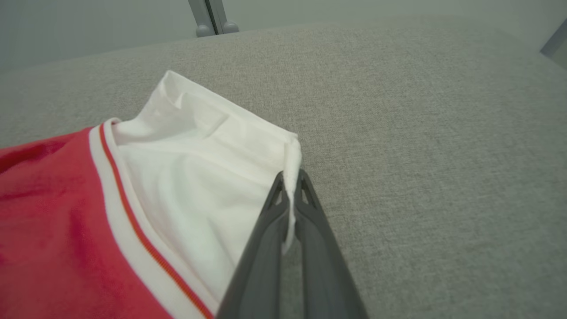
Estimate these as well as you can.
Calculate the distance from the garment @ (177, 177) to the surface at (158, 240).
3.1 centimetres

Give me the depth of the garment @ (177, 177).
11.2 centimetres

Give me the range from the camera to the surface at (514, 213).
10.8 centimetres

